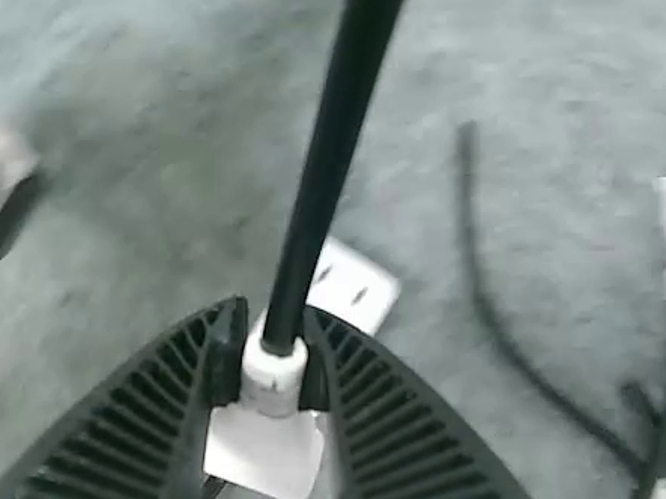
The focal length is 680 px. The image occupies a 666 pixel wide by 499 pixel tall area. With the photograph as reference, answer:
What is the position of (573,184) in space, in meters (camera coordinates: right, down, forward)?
(0.079, -0.022, 0.226)

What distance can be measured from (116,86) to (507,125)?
0.440ft

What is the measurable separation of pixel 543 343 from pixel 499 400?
0.02 m

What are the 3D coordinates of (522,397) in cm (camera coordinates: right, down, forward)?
(5.9, 4.6, 21.6)

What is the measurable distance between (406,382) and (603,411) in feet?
0.44

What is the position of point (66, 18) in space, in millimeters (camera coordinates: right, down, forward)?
(-94, -81, 233)

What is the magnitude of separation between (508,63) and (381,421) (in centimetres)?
16.8

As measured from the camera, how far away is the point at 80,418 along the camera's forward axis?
0.09 m

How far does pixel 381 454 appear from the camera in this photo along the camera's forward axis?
0.10m

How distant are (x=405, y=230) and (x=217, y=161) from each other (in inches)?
2.63

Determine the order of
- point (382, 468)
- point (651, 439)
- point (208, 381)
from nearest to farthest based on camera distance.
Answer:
point (382, 468)
point (208, 381)
point (651, 439)

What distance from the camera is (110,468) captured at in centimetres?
8.9

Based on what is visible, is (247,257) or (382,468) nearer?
(382,468)

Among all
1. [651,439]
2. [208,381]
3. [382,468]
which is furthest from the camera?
[651,439]

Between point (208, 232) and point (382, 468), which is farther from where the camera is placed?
point (208, 232)

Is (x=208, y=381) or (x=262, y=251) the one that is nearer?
(x=208, y=381)

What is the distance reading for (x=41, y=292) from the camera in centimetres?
21.9

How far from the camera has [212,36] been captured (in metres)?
0.23

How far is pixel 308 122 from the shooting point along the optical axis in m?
0.23

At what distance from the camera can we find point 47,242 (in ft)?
0.73

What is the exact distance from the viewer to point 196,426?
0.333ft

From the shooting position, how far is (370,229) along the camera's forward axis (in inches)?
8.77

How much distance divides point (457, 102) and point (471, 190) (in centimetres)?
3.1
